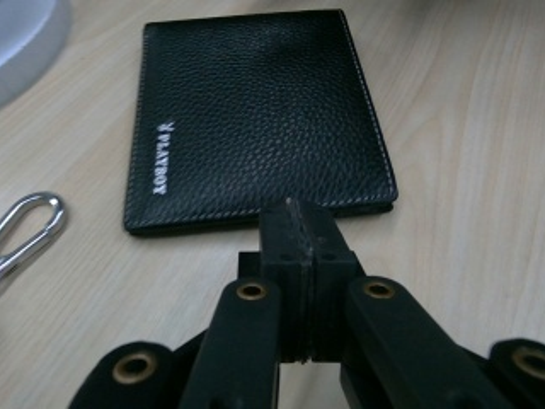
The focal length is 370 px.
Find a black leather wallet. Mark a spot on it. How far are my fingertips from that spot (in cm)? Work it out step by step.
Where the fingertips would meet: at (293, 229), depth ≈ 11.4 cm
Black leather wallet: at (258, 133), depth ≈ 14.8 cm
Forward = object depth - fingertip depth = 14.8 - 11.4 = 3.4 cm
Right of the fingertips ≈ -1.1 cm
Down from the fingertips ≈ -3.6 cm
Distance = sqrt(forward^2 + right^2 + down^2) = sqrt(3.4^2 + (-1.1)^2 + (-3.6)^2) = 5.1 cm
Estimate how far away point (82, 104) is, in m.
0.175
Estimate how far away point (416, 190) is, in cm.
14.5
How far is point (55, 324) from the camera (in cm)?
12.1
